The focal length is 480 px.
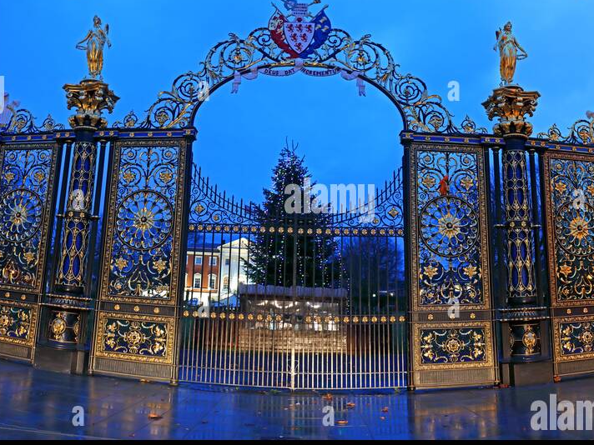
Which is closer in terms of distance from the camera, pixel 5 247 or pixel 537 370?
pixel 537 370

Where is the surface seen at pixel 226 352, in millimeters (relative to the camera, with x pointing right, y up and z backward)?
(-1115, -2103, -7796)

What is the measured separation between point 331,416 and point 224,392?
203 cm

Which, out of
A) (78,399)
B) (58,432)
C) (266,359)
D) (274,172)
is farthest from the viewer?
(274,172)

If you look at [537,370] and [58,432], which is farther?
[537,370]

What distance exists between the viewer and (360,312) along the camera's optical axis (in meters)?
7.57

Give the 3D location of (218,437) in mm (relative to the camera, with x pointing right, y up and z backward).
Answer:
(-771, -2161, -4832)

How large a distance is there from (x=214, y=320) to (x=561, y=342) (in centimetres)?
570

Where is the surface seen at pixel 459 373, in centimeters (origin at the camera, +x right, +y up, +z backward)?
(256, -238, -737)

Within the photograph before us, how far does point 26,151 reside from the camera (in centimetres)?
916

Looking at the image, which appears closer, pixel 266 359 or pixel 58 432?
pixel 58 432

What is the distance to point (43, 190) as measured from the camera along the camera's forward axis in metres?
8.85

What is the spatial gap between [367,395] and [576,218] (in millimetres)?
4829

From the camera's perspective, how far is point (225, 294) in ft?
28.8

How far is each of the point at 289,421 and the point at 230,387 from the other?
84.1 inches

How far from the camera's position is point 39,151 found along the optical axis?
906cm

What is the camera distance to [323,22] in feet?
27.0

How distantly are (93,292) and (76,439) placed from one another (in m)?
3.88

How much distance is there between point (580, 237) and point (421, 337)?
3442 millimetres

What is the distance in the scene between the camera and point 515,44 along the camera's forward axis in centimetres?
808

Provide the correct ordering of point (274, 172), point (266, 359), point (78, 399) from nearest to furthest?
point (78, 399), point (266, 359), point (274, 172)

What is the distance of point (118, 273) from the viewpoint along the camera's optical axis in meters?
8.21

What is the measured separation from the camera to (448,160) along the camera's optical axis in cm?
802
